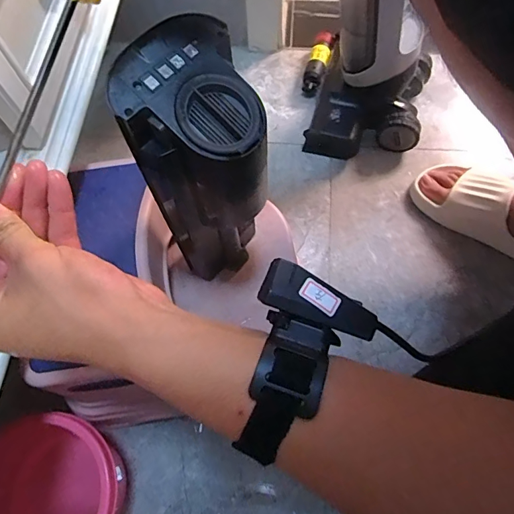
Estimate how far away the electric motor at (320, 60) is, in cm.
85.5
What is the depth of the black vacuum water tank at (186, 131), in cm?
43.7
